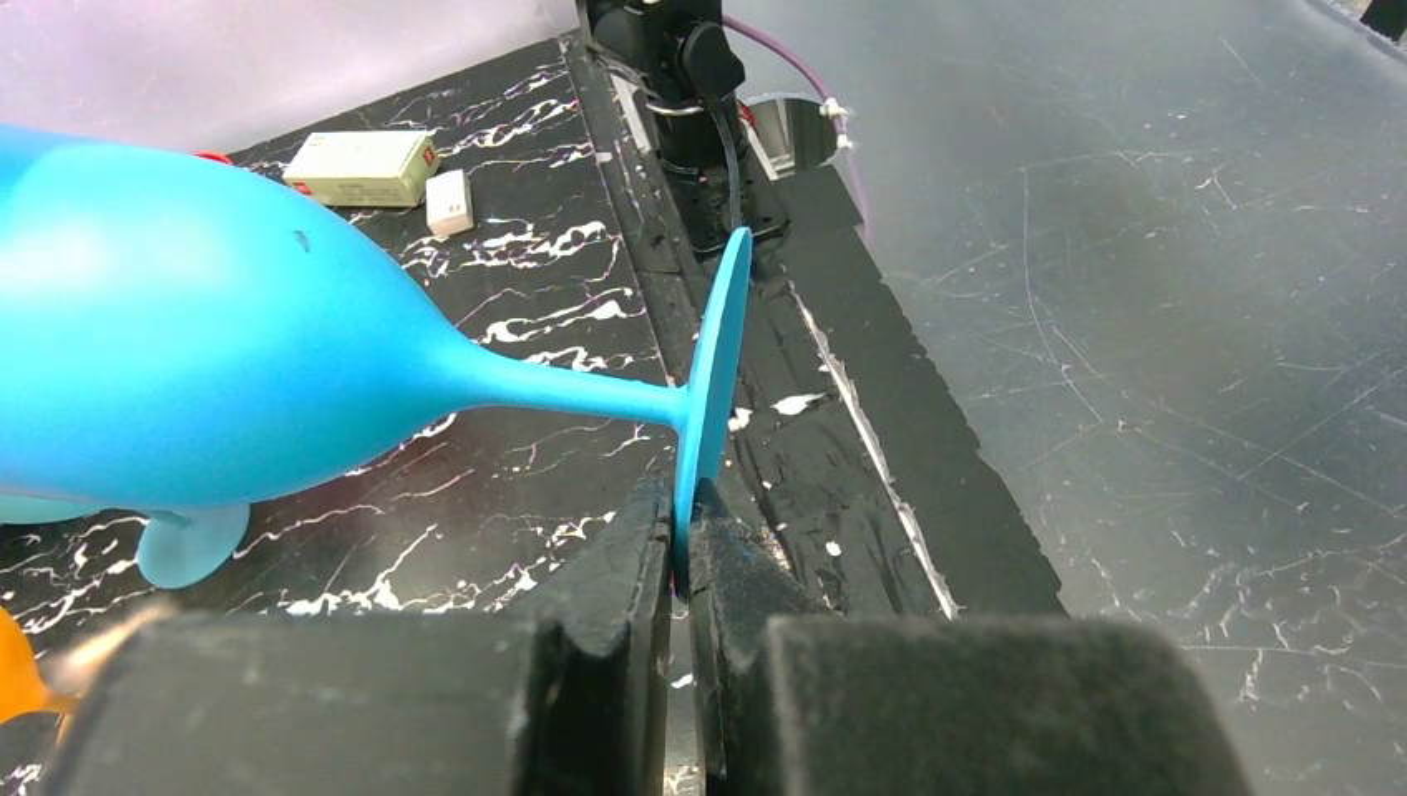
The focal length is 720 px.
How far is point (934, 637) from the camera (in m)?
0.03
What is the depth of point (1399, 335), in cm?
37.6
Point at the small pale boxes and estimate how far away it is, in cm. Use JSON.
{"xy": [357, 166], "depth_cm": 56.4}
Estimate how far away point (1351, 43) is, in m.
0.49
